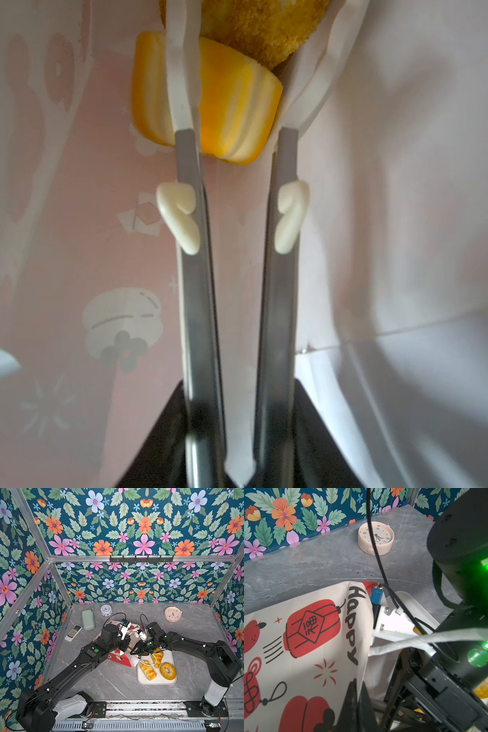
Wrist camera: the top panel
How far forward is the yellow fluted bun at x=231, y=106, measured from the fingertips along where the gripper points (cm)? Around 11.6 centimetres forward.
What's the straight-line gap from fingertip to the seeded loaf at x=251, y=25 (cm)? 17.0 centimetres away.
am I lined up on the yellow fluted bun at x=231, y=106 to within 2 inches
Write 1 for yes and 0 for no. 0
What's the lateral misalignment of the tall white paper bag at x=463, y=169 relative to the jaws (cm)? 5.7 centimetres to the right, more or less.
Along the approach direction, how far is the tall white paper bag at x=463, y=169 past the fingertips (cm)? 0.5 centimetres forward.
